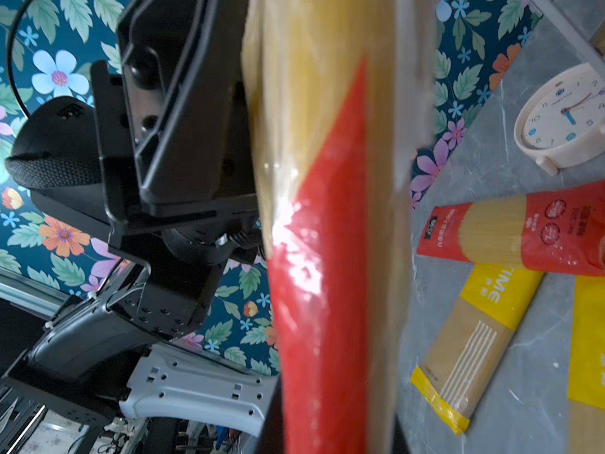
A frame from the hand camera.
* **the yellow packet at <452, 376> span (m):** 0.181
* **viewer distance to the red-ended packet at <548, 231> (m):** 0.301
* **the yellow packet at <452, 376> distance from viewpoint (m):** 0.356
